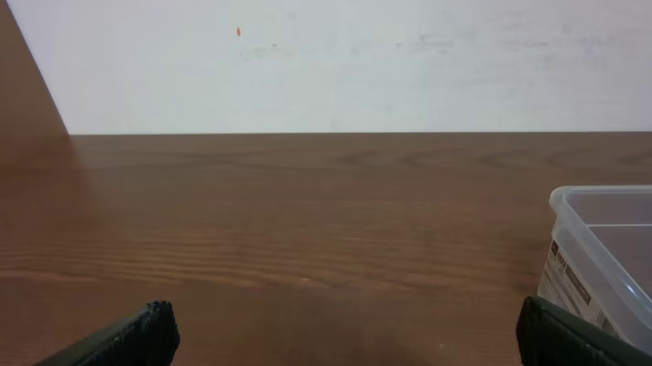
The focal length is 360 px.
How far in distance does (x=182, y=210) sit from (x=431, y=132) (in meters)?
0.409

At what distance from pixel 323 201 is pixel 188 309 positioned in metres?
0.196

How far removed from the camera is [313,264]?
35.0 cm

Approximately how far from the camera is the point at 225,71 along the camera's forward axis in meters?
0.595

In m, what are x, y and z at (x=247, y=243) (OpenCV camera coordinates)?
(-0.083, 0.065, 0.384)

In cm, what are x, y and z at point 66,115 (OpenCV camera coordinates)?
(-47.2, -12.3, 66.9)

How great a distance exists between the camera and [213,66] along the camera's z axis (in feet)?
1.945

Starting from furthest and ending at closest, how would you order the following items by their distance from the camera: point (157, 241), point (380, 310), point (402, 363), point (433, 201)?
point (433, 201), point (157, 241), point (380, 310), point (402, 363)

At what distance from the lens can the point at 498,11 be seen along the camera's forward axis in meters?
0.504

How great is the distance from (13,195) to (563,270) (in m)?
0.647

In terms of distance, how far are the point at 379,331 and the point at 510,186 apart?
0.283 meters

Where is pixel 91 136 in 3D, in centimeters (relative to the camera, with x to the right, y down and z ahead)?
(-43.4, -8.6, 67.8)

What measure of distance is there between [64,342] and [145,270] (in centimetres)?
8.5

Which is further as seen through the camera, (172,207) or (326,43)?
(326,43)

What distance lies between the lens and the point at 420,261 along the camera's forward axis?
0.345 metres

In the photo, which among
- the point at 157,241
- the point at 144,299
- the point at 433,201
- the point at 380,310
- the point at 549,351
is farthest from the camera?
the point at 433,201

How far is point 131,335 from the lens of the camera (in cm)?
7.7

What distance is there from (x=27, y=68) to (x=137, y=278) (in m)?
0.503

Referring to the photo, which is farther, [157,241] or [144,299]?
[157,241]

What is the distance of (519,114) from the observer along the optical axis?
1.888 feet

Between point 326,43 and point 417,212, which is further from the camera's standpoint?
point 326,43

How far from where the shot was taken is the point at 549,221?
38.7cm

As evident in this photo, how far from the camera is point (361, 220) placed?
1.339ft
